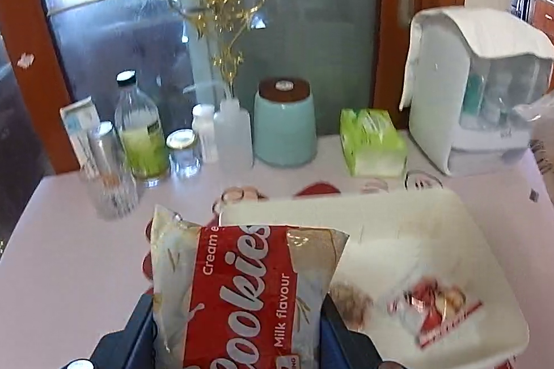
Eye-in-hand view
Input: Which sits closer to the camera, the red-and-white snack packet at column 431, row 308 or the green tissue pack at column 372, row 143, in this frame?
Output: the red-and-white snack packet
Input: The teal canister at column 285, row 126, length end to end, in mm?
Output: 157 mm
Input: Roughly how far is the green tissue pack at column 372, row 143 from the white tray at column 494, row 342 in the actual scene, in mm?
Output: 360 mm
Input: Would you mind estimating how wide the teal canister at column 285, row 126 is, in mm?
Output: 106 mm
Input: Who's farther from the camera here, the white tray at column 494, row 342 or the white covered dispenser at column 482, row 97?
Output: the white covered dispenser
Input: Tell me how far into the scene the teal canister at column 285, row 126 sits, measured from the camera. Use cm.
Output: 55.0 cm
